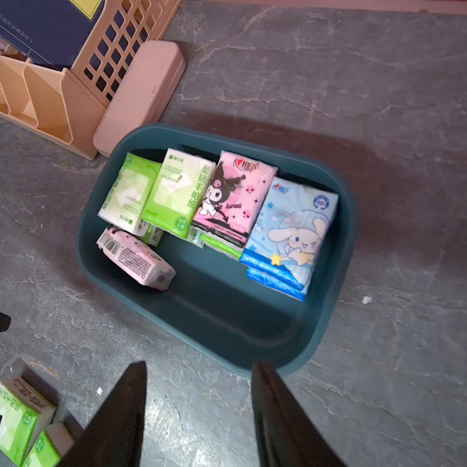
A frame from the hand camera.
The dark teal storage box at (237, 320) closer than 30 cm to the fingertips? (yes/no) yes
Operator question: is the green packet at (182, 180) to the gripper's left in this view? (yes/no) yes
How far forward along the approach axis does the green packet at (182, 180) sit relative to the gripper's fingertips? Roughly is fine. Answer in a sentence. In the pointing direction, the distance still to close between the jaws and the green packet at (182, 180) is 18 cm.
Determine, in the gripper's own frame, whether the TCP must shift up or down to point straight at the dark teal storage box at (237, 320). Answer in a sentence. To aim directly at the dark teal storage box at (237, 320), the end effector must shift, in its own frame, down.
